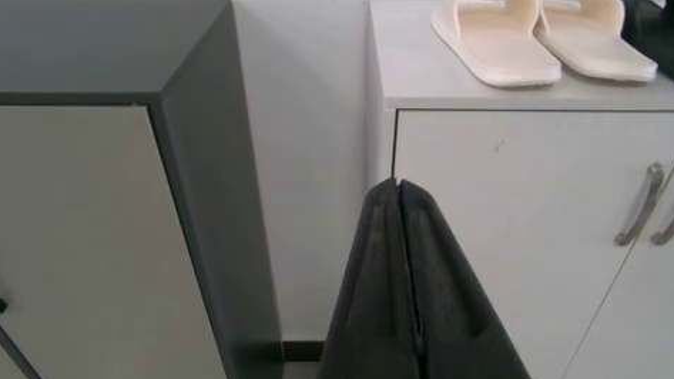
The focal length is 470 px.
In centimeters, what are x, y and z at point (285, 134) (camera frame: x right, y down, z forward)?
(-5.3, -5.8, 49.7)

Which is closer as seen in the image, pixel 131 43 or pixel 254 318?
pixel 131 43

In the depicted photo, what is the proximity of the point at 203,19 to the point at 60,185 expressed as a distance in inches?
6.33

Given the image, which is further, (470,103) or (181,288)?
(181,288)

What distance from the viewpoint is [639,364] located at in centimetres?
40.6

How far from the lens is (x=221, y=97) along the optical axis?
37.8 centimetres

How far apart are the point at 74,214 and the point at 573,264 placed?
0.342 meters

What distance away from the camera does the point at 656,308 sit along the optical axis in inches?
14.13

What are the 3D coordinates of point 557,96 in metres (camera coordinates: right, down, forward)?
(0.124, -0.052, 0.256)

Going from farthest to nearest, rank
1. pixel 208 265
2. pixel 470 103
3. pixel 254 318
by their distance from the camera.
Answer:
pixel 254 318 → pixel 208 265 → pixel 470 103

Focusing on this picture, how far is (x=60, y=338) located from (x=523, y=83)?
39.9 centimetres

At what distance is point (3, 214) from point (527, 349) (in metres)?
0.408

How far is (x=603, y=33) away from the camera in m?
0.302

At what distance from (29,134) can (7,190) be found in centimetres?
4.9

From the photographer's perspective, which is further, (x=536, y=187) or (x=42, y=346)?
(x=42, y=346)

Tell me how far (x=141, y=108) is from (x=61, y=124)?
47 millimetres

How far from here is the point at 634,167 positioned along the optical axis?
27.9 cm

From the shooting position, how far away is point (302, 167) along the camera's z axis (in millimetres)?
520

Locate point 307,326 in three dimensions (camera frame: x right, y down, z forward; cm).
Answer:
(-4.4, 20.4, 68.6)

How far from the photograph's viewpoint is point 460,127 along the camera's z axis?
26.2 centimetres

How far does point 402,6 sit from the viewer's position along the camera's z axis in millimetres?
399

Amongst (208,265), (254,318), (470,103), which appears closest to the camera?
(470,103)

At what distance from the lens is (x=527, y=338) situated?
382mm
